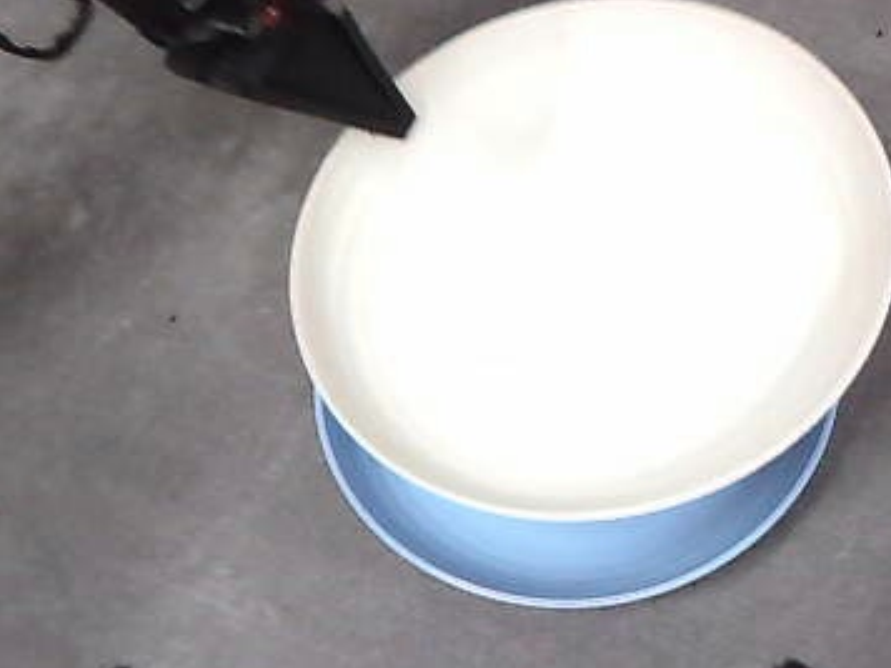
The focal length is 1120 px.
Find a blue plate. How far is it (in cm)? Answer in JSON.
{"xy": [571, 546], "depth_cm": 41.5}
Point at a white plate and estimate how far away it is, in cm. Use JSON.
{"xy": [599, 246], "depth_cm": 42.0}
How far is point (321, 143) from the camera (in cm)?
52.7
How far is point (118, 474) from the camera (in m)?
0.464
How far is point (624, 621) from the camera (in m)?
0.406
